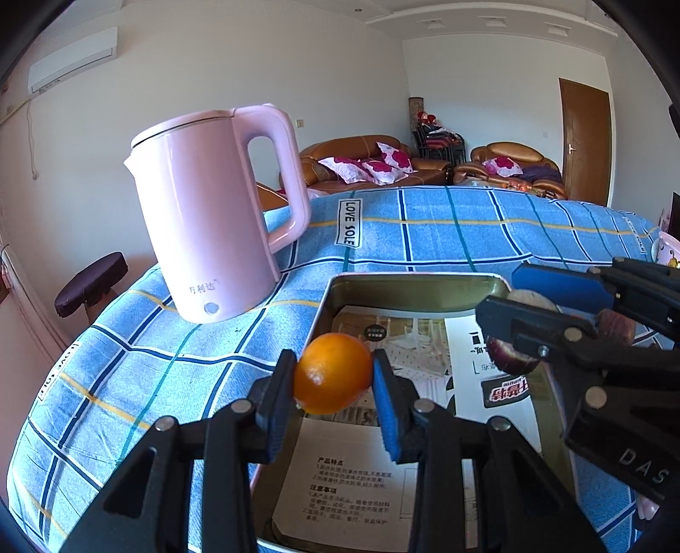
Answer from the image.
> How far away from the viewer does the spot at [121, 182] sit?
The depth is 132.8 cm.
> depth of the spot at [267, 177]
The camera is 227.1 cm from the spot at [267, 177].
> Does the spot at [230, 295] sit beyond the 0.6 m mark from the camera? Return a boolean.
False
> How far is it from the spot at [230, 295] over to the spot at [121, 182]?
approx 198.8 cm
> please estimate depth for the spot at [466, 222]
I'd say 33.1 cm.
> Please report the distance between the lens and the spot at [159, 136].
16.4 cm, roughly.
